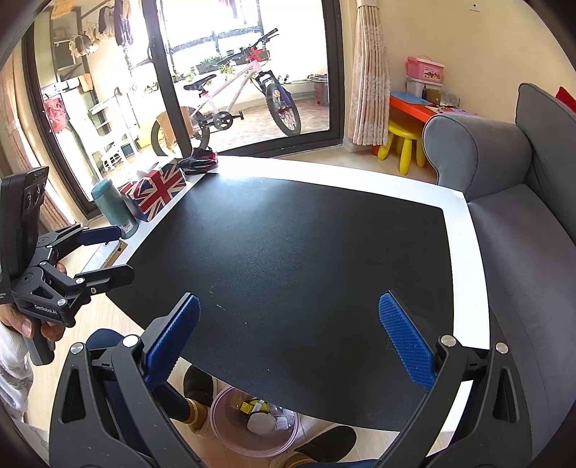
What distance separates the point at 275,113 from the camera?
144.5 cm

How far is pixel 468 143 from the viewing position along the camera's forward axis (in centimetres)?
38.2

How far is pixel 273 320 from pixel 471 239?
423 millimetres

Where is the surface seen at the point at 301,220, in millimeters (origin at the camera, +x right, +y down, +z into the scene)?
(27, -26, 434)

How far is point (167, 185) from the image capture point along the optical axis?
0.52 m

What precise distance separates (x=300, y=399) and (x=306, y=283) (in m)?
0.18

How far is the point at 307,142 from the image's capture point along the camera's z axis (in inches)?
59.70

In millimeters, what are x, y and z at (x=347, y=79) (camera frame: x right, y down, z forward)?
(390, -1003, 1148)

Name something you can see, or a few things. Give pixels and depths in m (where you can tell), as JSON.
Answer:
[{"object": "pink bin", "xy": [230, 435]}, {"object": "yellow wrapper", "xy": [248, 406], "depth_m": 0.508}]

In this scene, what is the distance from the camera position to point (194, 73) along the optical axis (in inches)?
46.81

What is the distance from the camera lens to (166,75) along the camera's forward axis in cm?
91.4

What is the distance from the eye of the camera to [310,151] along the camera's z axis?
1.54 metres

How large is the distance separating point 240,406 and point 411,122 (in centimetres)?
177.9

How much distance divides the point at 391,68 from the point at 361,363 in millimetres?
1583

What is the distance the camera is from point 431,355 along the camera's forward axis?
6.1 centimetres

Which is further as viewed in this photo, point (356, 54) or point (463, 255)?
point (356, 54)

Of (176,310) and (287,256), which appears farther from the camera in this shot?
(287,256)
